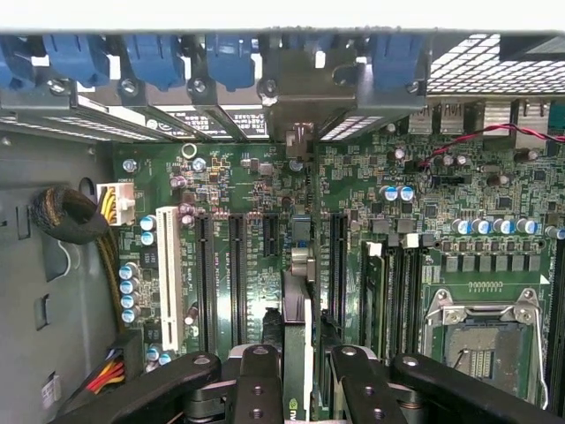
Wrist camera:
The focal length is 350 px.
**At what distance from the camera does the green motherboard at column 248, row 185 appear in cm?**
about 21.0 centimeters

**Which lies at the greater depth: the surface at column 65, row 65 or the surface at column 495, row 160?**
the surface at column 495, row 160

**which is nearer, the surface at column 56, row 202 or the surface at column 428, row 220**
the surface at column 56, row 202

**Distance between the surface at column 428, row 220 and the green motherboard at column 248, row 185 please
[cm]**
about 11.2 centimeters

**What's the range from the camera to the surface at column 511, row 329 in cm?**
about 22.1 centimeters

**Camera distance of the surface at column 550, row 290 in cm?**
about 21.9 centimeters

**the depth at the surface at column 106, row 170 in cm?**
about 21.1 centimeters

